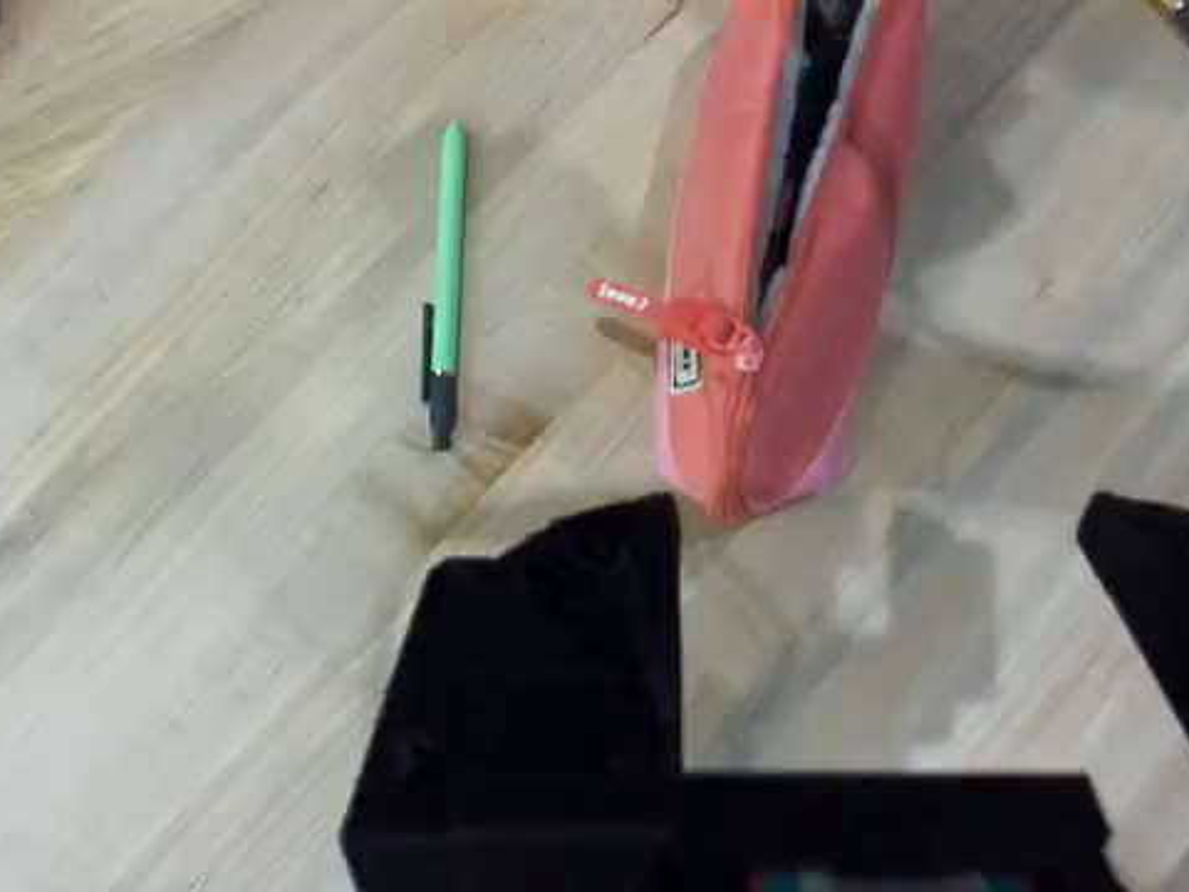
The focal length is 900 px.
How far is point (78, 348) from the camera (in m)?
0.384
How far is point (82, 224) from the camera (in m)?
0.391
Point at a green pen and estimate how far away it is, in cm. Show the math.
Location: (444, 313)
Edge pixels: (437, 449), (451, 122)
Size in pixels = sqrt((451 - 437)**2 + (449 - 122)**2) = 327 px
Real size ~ 14.5 cm
Distance from the camera = focal length * real size / size in pixels = 900 * 14.5 / 327 = 39.9 cm
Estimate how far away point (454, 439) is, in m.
0.386
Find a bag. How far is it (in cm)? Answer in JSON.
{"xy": [764, 310], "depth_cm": 31.5}
